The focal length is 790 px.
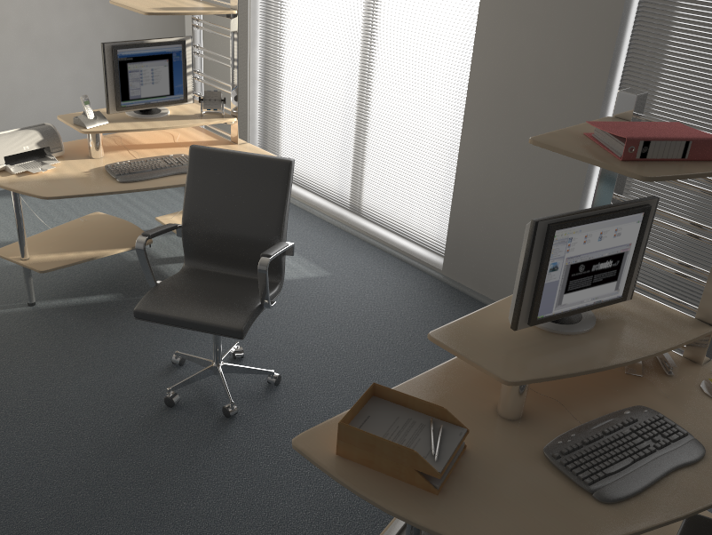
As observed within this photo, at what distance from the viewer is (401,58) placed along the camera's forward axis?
184 inches

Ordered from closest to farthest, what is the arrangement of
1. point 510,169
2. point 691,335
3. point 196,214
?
point 691,335 < point 196,214 < point 510,169

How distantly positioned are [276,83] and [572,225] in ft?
12.0

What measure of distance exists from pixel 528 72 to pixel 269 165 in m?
1.45

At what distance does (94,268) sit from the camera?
4.62 meters

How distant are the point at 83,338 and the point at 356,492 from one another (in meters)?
2.34

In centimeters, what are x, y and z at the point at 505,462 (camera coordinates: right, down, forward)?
(42, 55, 224)

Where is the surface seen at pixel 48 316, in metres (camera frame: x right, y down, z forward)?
(-1.63, 0.26, 4.11)

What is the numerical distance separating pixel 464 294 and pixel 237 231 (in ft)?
5.49

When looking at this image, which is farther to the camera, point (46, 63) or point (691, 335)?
point (46, 63)

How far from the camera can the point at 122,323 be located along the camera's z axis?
13.5ft

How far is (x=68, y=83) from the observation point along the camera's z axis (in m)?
5.66

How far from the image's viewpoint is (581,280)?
2536 mm

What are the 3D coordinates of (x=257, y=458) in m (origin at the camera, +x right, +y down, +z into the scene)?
(-0.41, 0.80, 3.25)

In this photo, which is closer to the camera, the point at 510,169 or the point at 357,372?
the point at 357,372

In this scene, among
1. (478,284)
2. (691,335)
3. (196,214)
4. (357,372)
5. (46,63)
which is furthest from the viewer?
(46,63)

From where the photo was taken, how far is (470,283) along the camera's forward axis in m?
4.66

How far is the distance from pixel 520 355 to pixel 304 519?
1106 millimetres

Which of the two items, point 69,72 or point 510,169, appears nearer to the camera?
point 510,169

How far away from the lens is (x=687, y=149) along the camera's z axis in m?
2.37

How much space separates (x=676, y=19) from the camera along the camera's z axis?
3.47 meters

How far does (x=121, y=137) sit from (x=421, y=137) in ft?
5.78

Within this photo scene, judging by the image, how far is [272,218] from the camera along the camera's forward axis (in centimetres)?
347
